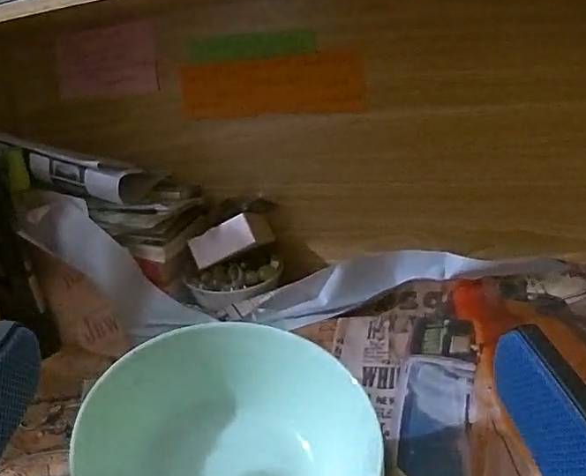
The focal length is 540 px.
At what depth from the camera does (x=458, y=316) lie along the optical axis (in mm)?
519

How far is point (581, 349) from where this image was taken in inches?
17.17

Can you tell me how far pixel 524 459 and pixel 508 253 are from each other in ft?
0.935

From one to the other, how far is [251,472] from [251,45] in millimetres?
434

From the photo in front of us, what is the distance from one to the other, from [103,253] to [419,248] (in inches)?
13.08

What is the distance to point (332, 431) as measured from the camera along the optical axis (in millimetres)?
267

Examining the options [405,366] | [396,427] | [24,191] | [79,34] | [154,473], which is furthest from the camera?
[79,34]

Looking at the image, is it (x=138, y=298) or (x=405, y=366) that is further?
(x=138, y=298)

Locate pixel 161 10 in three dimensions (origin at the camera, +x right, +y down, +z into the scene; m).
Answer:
(-0.143, -0.247, 0.546)

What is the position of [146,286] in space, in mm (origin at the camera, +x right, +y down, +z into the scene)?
(-151, 51, 549)

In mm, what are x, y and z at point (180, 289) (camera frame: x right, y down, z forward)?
(-119, 56, 572)

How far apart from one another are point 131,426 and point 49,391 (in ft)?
0.738

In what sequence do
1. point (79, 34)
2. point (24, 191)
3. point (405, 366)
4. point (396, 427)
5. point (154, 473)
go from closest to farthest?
point (154, 473) → point (396, 427) → point (405, 366) → point (24, 191) → point (79, 34)

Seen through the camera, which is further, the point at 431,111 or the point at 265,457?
the point at 431,111

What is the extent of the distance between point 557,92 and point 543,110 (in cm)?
2.4

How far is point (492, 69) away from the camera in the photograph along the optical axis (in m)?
0.499

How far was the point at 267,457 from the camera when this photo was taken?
27.6 centimetres

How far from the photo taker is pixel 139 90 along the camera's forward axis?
1.988ft

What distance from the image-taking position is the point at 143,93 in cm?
60.7

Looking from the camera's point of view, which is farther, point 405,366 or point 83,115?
point 83,115

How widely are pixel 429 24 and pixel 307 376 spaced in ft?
1.242

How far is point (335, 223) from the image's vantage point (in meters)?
0.602

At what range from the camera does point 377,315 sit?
0.549 metres
